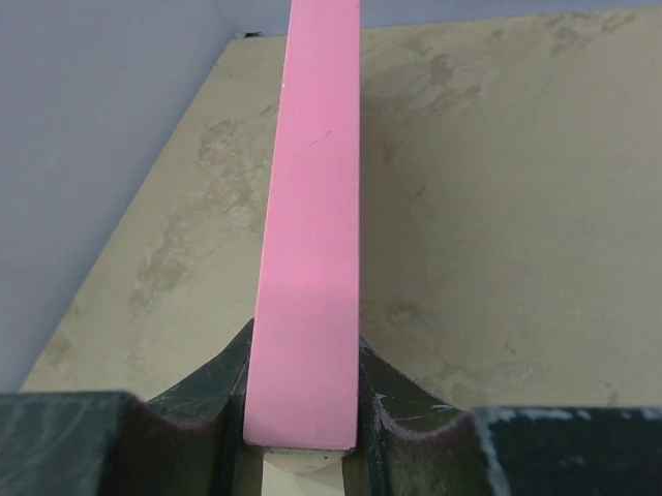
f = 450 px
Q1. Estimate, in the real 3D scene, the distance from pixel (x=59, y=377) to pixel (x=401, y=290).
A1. About 459 mm.

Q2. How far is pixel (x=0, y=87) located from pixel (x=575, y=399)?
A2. About 666 mm.

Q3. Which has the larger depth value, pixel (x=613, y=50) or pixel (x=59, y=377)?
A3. Pixel (x=59, y=377).

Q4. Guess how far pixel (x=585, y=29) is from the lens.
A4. About 453 mm.

